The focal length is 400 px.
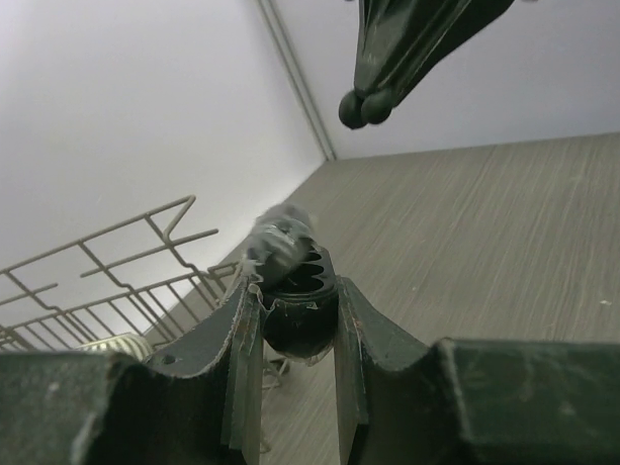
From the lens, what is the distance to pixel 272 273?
0.120m

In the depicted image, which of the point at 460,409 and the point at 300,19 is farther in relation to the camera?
the point at 300,19

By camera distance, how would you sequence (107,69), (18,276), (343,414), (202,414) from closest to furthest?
(202,414)
(343,414)
(18,276)
(107,69)

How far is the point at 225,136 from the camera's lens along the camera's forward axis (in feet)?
2.648

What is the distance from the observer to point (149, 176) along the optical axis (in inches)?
27.48

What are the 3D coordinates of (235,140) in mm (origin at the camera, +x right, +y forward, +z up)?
(-156, 826, 192)

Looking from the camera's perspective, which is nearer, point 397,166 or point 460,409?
point 460,409

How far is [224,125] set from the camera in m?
0.805

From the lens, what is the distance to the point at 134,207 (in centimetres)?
68.2

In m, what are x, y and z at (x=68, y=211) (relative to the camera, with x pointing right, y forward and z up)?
(-0.374, 0.608, 0.032)

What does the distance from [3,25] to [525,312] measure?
742 millimetres

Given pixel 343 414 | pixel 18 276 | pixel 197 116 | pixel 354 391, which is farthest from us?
pixel 197 116

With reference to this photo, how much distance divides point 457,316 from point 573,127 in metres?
0.446

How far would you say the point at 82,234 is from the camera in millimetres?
624

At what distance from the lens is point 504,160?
657 mm

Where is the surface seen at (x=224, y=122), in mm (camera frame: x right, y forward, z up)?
(-174, 805, 222)

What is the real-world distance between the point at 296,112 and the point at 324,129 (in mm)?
81

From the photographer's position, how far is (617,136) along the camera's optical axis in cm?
58.5

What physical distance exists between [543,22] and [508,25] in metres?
0.049

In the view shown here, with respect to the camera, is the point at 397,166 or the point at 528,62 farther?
the point at 397,166

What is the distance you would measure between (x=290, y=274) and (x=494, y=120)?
28.66 inches

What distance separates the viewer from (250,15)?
832 mm

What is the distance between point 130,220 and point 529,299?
15.80 inches
